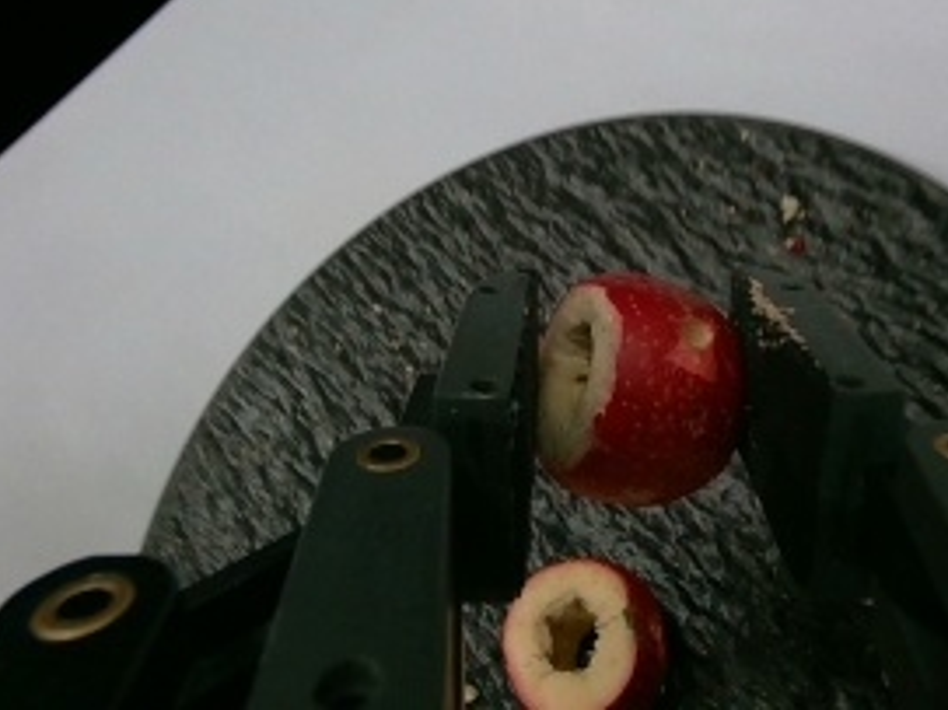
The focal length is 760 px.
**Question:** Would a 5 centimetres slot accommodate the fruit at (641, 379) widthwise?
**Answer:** Yep

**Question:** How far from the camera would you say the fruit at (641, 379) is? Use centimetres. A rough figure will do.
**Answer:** 9 centimetres

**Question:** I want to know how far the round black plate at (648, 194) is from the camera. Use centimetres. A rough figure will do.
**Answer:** 19 centimetres

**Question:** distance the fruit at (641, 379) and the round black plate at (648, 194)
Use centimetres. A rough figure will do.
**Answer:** 10 centimetres

